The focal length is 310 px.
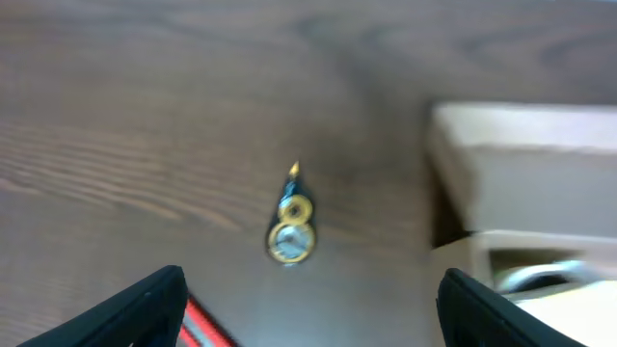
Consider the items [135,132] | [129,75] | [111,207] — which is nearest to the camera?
[111,207]

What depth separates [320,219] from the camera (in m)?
0.301

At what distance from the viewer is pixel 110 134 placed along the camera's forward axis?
0.345 meters

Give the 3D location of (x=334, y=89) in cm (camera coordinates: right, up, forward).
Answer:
(2.5, 9.4, 34.7)

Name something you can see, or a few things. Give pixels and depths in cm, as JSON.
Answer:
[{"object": "worktop", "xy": [145, 116], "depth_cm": 35.0}]

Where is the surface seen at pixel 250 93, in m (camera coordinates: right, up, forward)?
(-0.069, 0.091, 0.351)

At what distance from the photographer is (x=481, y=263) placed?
7.46 inches

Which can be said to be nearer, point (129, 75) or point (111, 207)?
point (111, 207)

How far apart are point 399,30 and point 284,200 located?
0.244 metres

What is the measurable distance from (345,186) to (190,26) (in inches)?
11.08

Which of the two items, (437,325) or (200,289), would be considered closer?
(437,325)

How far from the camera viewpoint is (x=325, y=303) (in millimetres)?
277

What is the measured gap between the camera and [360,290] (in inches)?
10.96

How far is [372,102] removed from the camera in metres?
0.338

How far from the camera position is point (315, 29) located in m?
0.375

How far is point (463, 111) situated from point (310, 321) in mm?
258

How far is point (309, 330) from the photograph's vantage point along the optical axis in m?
0.270

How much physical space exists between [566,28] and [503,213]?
291mm
